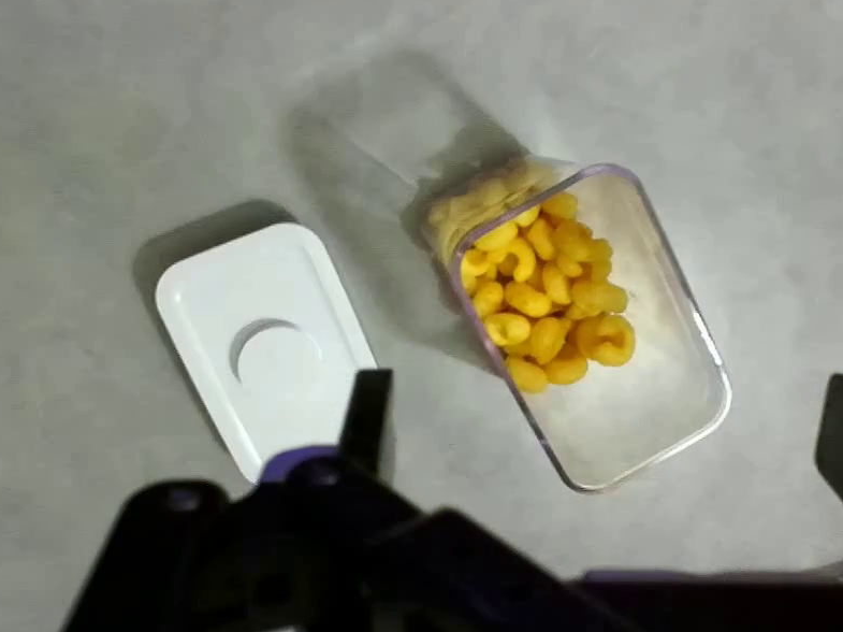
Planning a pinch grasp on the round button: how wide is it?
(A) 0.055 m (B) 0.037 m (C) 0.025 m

A

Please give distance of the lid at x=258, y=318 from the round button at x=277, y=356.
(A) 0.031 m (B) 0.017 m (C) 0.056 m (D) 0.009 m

A

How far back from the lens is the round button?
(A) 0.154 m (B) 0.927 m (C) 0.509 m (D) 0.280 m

C

